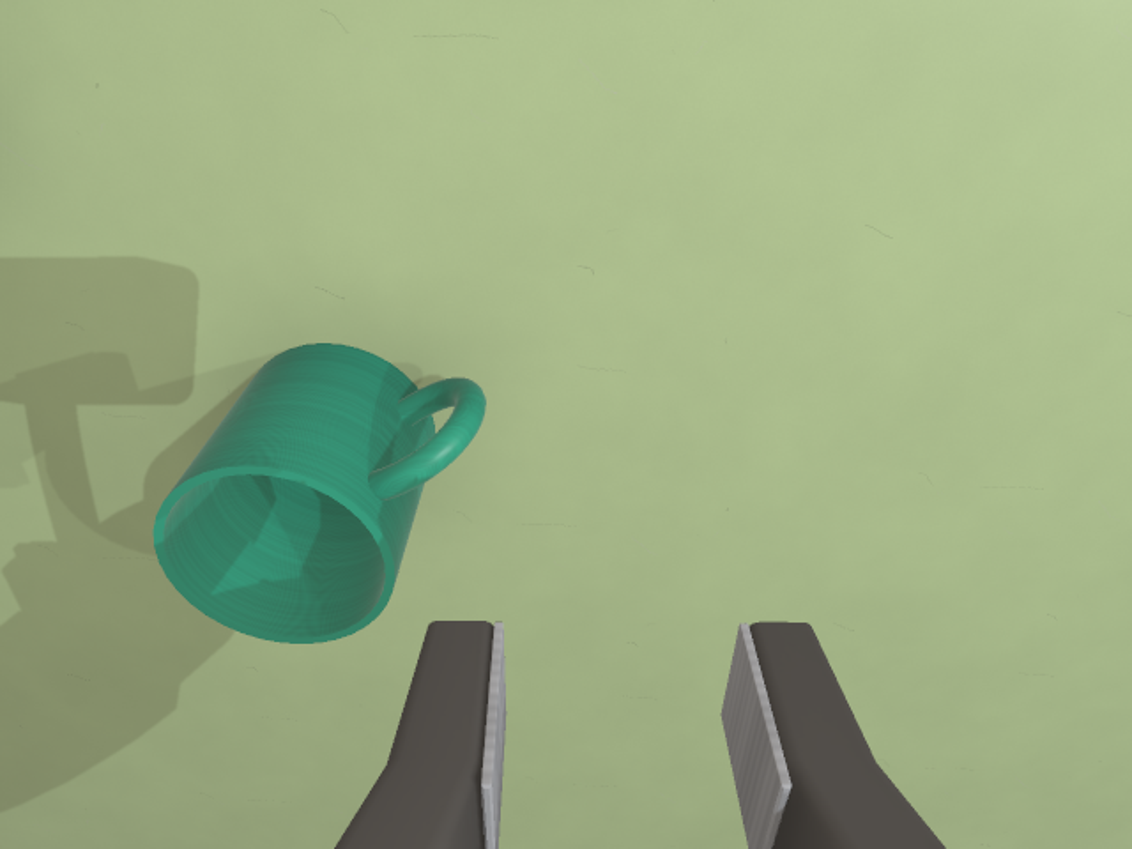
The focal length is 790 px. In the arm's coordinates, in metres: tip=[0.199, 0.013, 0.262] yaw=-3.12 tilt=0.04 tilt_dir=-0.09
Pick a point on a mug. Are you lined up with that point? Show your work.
Mug: at (292, 531)
Spot straight below the gripper: (604, 227)
Offset right in the image ≈ -0.115 m
Offset up in the image ≈ -0.114 m
Image right, in the arm's axes = (cos(yaw), sin(yaw)) = (cos(-3.12), sin(-3.12)) = (-1.000, -0.022)
Image up, in the arm's axes = (-sin(yaw), cos(yaw)) = (0.022, -1.000)
Move = offset right × image right + offset up × image up = -0.115 × (-1.000, -0.022) + (-0.114) × (0.022, -1.000) = (0.112, 0.117) m
New position = tip + move = (0.199, 0.013) + (0.112, 0.117) = (0.311, 0.130) m
Length of the move = √(0.112² + 0.117²) = 0.162 m
Lined up (within 0.02 m)? 0.162 ≥ 0.02, so no
